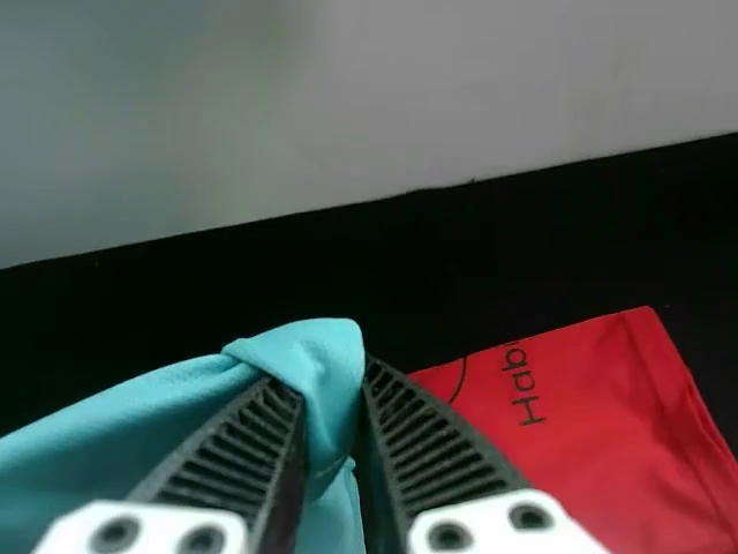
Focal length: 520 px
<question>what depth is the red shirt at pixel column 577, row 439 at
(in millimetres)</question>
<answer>309 millimetres</answer>
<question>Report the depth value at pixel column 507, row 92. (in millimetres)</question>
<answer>374 millimetres</answer>
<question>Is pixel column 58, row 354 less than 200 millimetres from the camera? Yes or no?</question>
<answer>no</answer>
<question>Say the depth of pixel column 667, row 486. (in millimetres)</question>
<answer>287 millimetres</answer>
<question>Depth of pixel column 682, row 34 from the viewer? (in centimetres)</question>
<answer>35.9 centimetres</answer>
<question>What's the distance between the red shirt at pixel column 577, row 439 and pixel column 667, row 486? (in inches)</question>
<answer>2.0 inches</answer>
